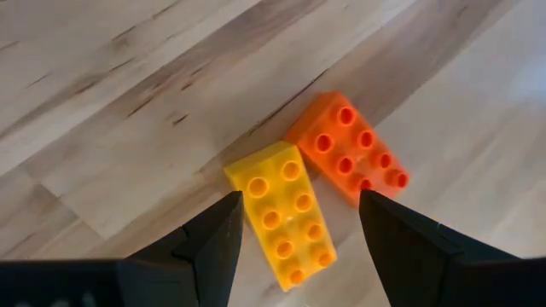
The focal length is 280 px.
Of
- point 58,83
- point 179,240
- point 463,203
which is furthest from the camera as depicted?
point 463,203

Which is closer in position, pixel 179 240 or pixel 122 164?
pixel 179 240

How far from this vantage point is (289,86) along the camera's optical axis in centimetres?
13.8

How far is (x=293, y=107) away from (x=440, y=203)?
130 mm

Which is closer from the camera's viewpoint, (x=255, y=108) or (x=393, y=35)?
(x=255, y=108)

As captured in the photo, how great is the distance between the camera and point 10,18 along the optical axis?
96 mm

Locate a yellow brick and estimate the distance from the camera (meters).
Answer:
[286,212], 0.126 meters

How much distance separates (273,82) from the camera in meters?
0.134

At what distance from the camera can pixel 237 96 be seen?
0.424 ft

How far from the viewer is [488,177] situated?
0.206 meters

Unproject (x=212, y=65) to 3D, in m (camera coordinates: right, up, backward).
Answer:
(-0.029, 0.040, -0.123)

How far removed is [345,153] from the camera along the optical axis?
0.436ft

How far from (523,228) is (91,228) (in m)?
0.313

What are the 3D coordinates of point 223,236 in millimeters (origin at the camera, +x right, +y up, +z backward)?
(-15, -23, -77)

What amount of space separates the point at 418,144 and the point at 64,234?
19.2 cm

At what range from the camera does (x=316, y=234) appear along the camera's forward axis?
133 mm

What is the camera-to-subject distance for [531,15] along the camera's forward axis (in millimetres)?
194

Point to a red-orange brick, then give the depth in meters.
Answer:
(350, 147), 0.133 meters

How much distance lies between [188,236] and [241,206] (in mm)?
30
